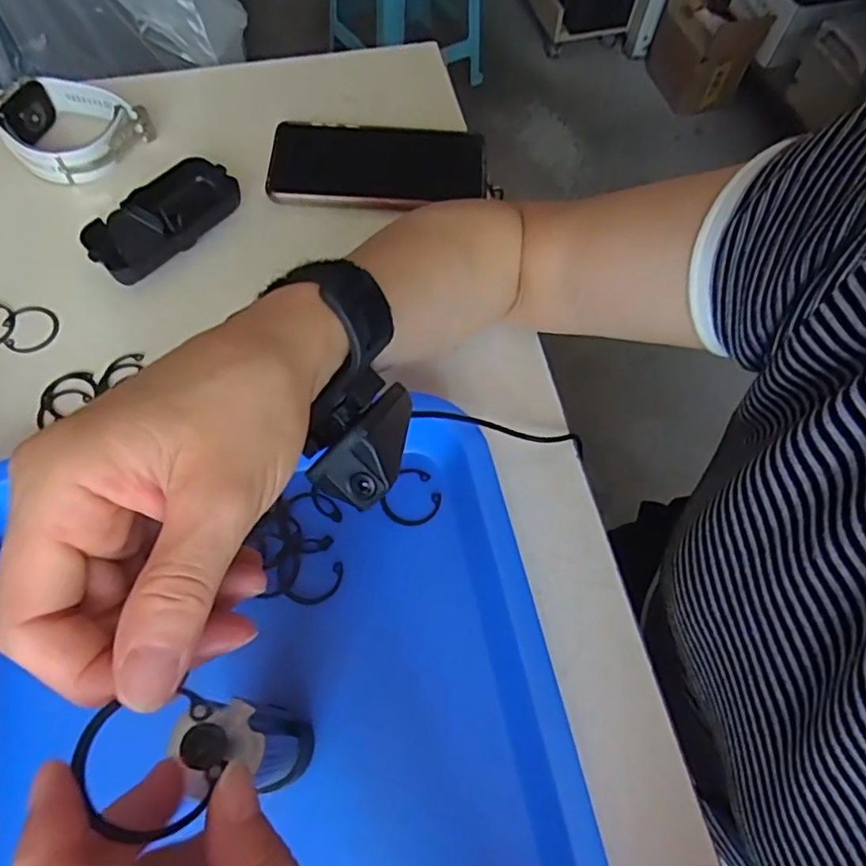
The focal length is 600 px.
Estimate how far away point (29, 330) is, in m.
0.41
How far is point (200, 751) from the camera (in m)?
0.15
